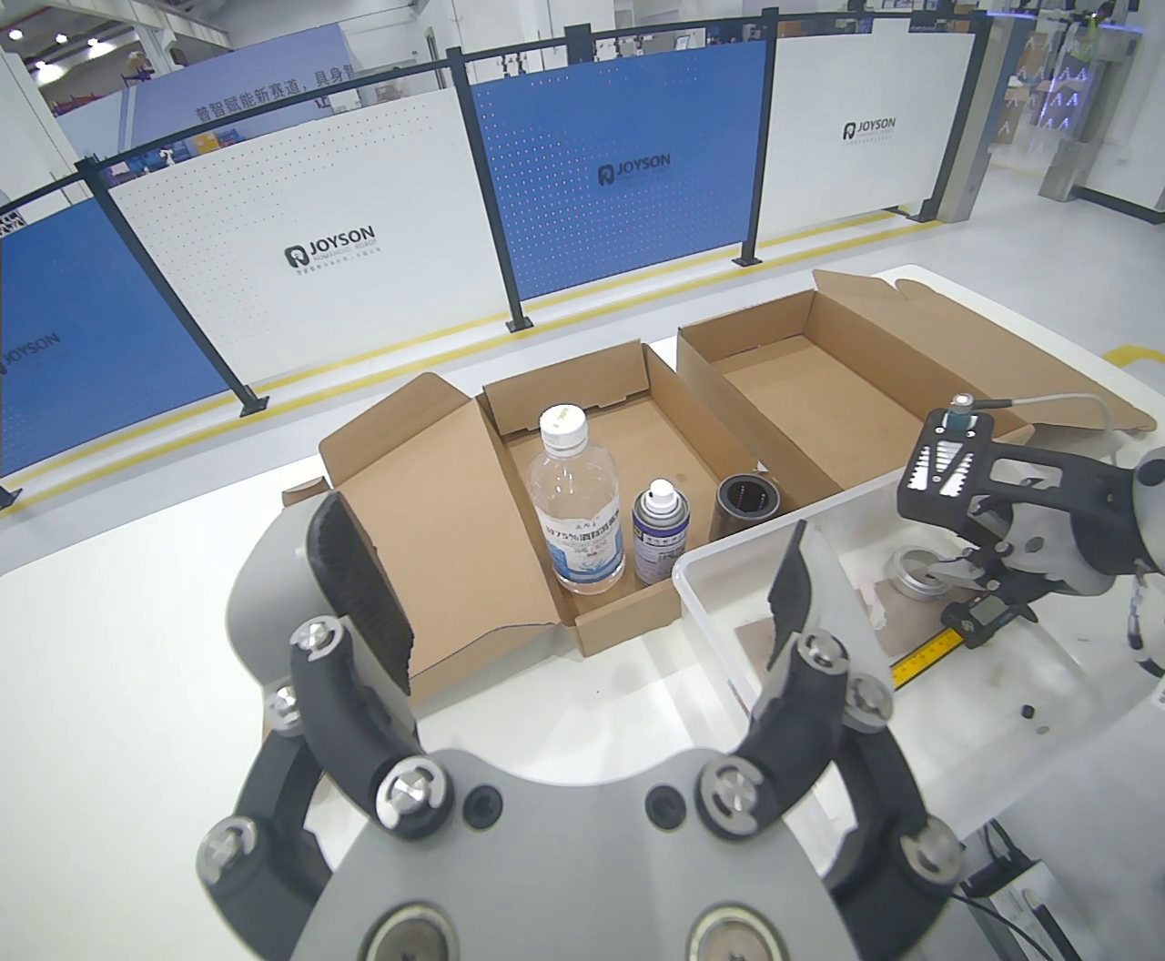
From the lens, the spray can at (661, 515) is about 32.8 cm away.
The real-world distance between the white cap at (564, 425) and the spray can at (661, 515) is approximately 10.6 cm.
Along the camera's viewing axis, the white cap at (564, 425) is 27.6 cm out.
The true width of the white cap at (564, 425) is 2.9 cm.
